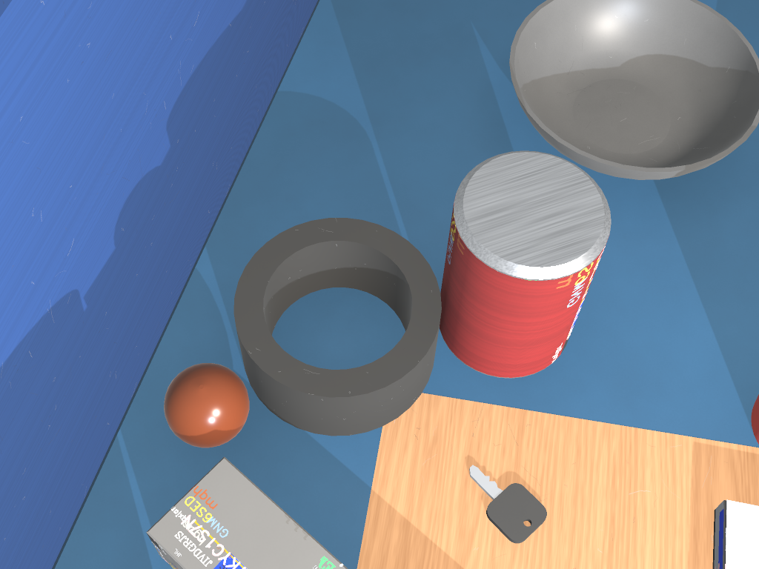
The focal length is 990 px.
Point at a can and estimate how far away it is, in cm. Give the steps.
Location: (519, 261)
Endpoints: (448, 237), (587, 290)
Apparent size = √((587 - 448)² + (290 - 237)²) = 149 px
True size ≈ 7.1 cm
Depth = focal length × true size / apparent size = 990 × 7.1 / 149 = 47.2 cm
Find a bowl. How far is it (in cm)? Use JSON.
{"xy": [636, 84], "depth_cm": 64.5}
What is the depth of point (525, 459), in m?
0.51
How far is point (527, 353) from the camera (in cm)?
50.9
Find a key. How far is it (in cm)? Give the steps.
Location: (511, 507)
Endpoints: (470, 467), (534, 530)
Apparent size = √((534 - 470)² + (530 - 467)²) = 90 px
True size ≈ 4.4 cm
Depth = focal length × true size / apparent size = 990 × 4.4 / 90 = 48.4 cm
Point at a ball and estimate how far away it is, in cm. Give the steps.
Location: (206, 405)
Endpoints: (164, 405), (249, 405)
Apparent size = 249 - 164 = 85 px
True size ≈ 4.2 cm
Depth = focal length × true size / apparent size = 990 × 4.2 / 85 = 48.9 cm
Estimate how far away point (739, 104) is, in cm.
60.6
